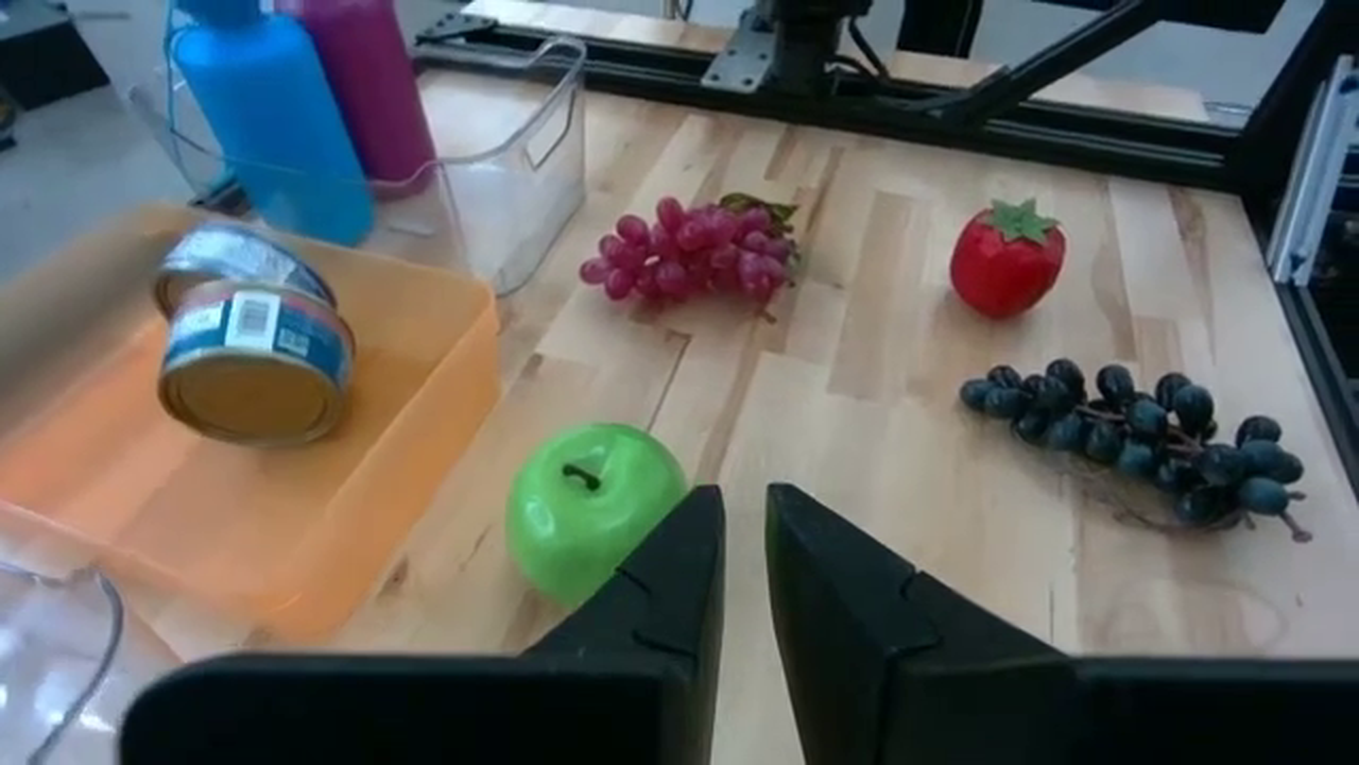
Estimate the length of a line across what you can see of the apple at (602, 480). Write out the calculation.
Real size ≈ 7.4 cm
Edge pixels: (521, 567), (646, 434)
Apparent size = √((646 - 521)² + (567 - 434)²) = 183 px
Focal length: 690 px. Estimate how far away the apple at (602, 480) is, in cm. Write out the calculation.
Depth = focal length · real size / apparent size = 690 · 7.4 / 183 = 27.9 cm
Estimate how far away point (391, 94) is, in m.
0.433
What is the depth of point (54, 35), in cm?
222.8
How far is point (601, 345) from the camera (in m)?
0.423
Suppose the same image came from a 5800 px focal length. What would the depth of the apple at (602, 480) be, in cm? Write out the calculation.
Depth = focal length · real size / apparent size = 5800 · 7.4 / 183 = 234.5 cm
